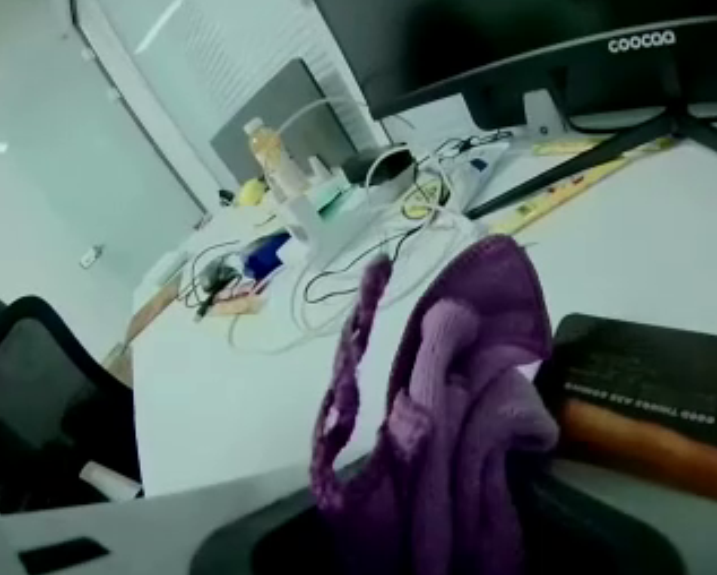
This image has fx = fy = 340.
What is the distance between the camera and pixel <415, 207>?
35.9 centimeters

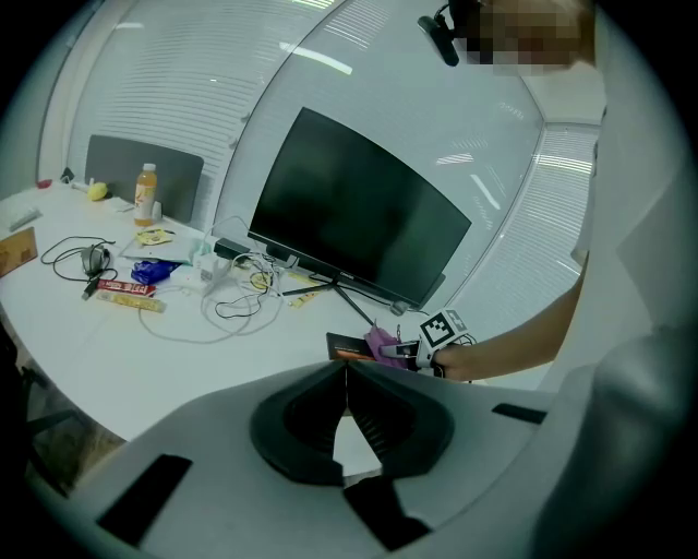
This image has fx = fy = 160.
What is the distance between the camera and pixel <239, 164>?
42.0 centimeters

